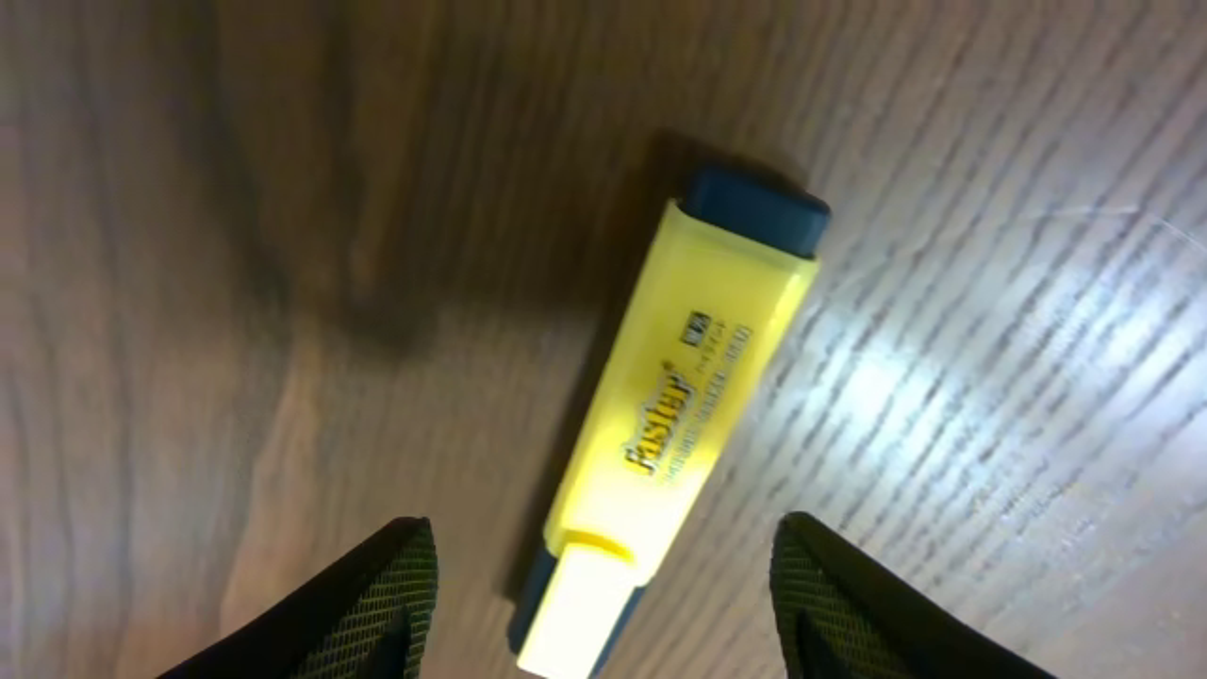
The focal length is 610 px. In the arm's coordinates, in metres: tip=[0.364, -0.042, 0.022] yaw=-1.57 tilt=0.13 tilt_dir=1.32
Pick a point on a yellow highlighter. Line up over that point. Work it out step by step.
Yellow highlighter: pixel (683, 404)
Going straight down, the gripper lands at: (611, 483)
Error right in the picture ≈ 0.013 m
Error up in the picture ≈ 0.018 m
Picture right, in the arm's axes = (cos(yaw), sin(yaw)) = (cos(-1.57), sin(-1.57)) = (0.001, -1.000)
Picture up, in the arm's axes = (-sin(yaw), cos(yaw)) = (1.000, 0.001)
Move = error right × picture right + error up × picture up = 0.013 × (0.001, -1.000) + 0.018 × (1.000, 0.001) = (0.018, -0.013) m
New position = tip + move = (0.364, -0.042) + (0.018, -0.013) = (0.382, -0.055) m
Length of the move = √(0.018² + (-0.013)²) = 0.022 m
Lined up before moving (within 0.02 m)? 0.022 ≥ 0.02, so no
